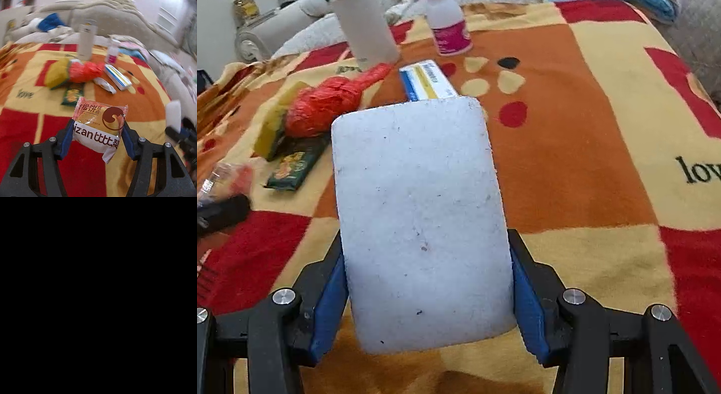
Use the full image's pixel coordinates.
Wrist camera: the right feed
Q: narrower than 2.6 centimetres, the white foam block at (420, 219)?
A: Nope
